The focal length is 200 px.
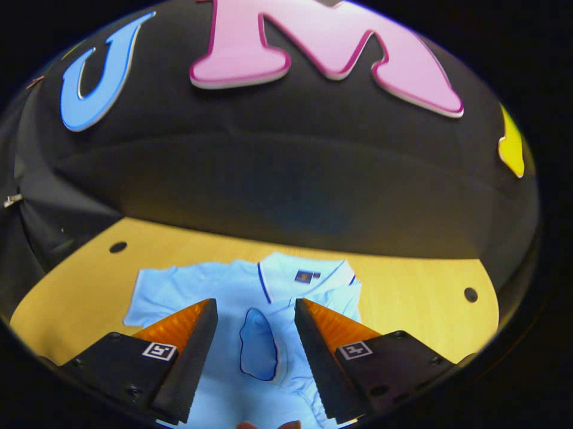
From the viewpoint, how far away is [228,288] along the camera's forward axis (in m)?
0.277

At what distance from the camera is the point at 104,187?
1.017ft

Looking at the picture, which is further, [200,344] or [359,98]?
[359,98]

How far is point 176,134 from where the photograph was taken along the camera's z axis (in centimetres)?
21.6

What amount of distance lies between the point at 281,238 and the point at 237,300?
16.5 cm

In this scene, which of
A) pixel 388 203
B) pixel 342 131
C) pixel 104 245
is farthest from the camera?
pixel 104 245

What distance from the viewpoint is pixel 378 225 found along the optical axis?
0.307m

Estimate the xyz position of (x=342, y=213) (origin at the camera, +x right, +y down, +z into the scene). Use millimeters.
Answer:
(91, -2, 300)

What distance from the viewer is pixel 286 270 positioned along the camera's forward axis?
1.069 feet

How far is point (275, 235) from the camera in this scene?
1.227 feet

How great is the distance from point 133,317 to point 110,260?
0.199 metres

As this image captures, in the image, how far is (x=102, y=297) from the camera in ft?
0.608

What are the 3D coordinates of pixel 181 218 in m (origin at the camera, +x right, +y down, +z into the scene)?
(-0.233, 0.009, 0.377)

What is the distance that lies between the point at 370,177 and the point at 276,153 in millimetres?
135

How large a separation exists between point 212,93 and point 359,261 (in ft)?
1.344

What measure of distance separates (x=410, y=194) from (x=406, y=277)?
197mm

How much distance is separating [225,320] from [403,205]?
13.09 inches

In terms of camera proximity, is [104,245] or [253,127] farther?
[104,245]

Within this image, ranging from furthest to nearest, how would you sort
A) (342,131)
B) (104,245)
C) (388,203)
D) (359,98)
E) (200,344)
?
(104,245)
(388,203)
(342,131)
(359,98)
(200,344)

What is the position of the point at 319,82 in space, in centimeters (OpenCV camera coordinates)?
(4.5, -16.3, 15.8)

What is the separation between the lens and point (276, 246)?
399mm

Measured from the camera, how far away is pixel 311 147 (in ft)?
0.735

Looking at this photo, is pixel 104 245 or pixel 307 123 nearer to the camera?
pixel 307 123
